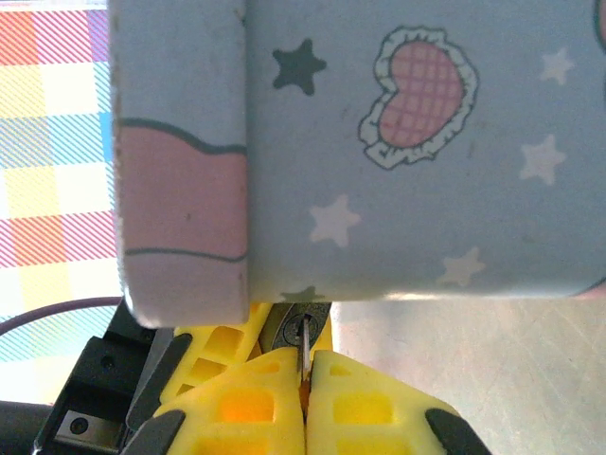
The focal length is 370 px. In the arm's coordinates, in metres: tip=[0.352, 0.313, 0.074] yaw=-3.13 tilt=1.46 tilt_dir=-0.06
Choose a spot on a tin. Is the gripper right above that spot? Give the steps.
Tin: pixel (379, 142)
Where the gripper would land: (526, 348)
Error right in the picture ≈ 0.024 m (as if seen from straight overhead; perspective puts the point's pixel left of the landing spot)
Error up in the picture ≈ 0.060 m
Picture right, in the arm's axes = (cos(yaw), sin(yaw)) = (cos(-3.13), sin(-3.13)) = (-1.000, -0.012)
Picture up, in the arm's axes = (-sin(yaw), cos(yaw)) = (0.012, -1.000)
Move = error right × picture right + error up × picture up = 0.024 × (-1.000, -0.012) + 0.060 × (0.012, -1.000) = (-0.023, -0.060) m
Goal = tip + move = (0.352, 0.313) + (-0.023, -0.060) = (0.329, 0.253) m
Distance to move = √((-0.023)² + (-0.060)²) = 0.064 m
Lined up (within 0.02 m)? 0.064 ≥ 0.02, so no
